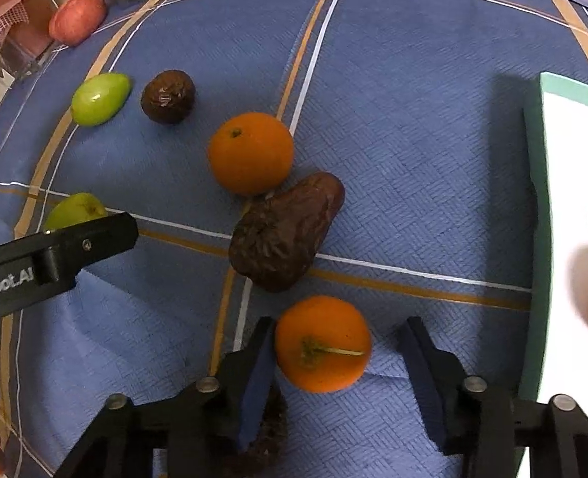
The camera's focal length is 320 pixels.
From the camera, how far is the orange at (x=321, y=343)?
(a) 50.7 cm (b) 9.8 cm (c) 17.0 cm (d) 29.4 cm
b
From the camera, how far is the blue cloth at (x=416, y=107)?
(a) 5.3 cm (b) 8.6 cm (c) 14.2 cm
c
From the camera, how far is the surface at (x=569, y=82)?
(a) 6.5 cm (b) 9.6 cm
b
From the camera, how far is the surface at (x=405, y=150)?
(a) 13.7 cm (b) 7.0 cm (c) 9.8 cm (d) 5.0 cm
a
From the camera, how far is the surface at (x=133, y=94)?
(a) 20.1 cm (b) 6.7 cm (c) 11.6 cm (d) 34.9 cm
a
